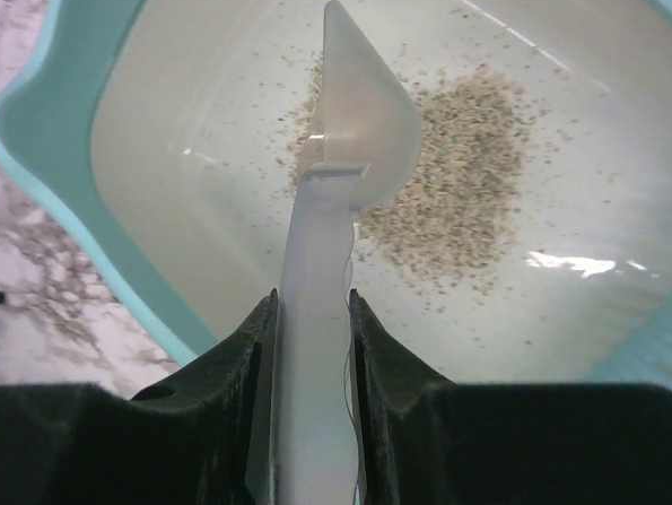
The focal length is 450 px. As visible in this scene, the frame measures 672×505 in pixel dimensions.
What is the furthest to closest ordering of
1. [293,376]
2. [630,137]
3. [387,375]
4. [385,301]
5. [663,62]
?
[385,301] > [630,137] > [663,62] > [293,376] > [387,375]

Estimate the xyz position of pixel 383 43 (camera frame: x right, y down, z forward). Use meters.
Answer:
(0.038, -0.166, 0.348)

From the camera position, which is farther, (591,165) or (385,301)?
(385,301)

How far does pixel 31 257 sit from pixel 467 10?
0.52 m

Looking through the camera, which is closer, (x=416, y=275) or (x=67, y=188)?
(x=67, y=188)

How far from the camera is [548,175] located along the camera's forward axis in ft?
1.02

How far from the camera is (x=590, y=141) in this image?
30.1 cm

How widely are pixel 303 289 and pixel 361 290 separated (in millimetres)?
234

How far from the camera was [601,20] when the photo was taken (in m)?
0.27

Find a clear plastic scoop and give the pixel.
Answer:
(348, 121)

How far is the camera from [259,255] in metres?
0.40

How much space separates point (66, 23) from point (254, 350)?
0.27 m

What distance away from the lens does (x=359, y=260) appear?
36.3cm

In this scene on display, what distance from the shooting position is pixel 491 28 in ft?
1.04

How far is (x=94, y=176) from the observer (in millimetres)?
348

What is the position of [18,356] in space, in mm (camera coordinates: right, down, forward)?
(-379, 124, 522)

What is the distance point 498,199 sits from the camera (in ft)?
1.06

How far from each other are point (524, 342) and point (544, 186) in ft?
0.37
